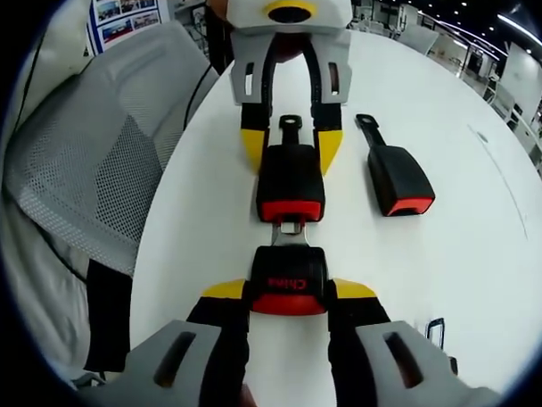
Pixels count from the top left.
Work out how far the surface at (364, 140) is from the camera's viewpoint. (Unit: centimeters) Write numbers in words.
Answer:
Twenty centimetres
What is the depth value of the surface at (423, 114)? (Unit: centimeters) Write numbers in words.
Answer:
Twenty-four centimetres
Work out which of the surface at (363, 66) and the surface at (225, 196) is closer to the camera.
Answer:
The surface at (225, 196)
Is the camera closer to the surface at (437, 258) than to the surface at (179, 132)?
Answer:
Yes
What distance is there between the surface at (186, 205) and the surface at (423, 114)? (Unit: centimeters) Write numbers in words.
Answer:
Forty-two centimetres
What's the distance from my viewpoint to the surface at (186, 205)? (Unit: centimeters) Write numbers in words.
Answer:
Seventeen centimetres
